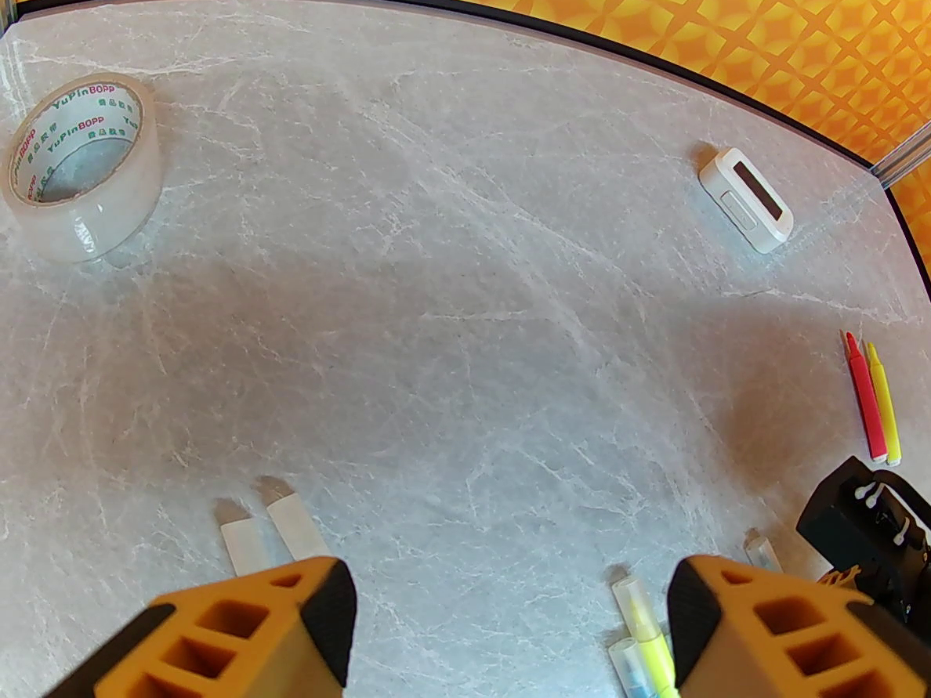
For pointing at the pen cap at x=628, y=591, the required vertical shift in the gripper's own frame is down.
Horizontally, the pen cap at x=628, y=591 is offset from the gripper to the right.
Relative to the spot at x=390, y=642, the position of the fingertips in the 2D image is higher.
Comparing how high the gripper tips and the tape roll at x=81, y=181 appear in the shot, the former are lower.
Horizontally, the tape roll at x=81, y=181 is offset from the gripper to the left.
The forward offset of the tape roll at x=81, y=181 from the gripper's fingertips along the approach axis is 6.6 in.
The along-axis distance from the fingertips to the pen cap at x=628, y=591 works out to 3.1 in.
